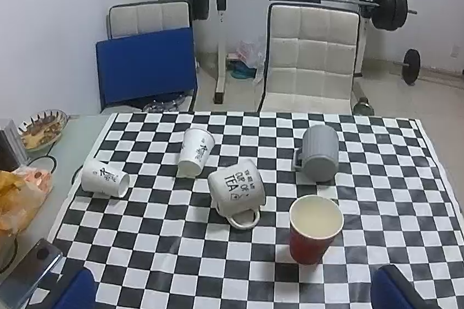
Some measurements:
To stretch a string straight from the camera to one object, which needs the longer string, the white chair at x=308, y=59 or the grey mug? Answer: The white chair
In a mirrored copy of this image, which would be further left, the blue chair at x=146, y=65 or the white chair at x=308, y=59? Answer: The white chair
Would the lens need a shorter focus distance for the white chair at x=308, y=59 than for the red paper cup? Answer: No
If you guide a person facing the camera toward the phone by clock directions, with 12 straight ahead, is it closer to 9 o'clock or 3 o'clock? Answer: 3 o'clock
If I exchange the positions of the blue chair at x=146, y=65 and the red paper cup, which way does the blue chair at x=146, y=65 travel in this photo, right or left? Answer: Right
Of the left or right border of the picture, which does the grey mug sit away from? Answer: Left
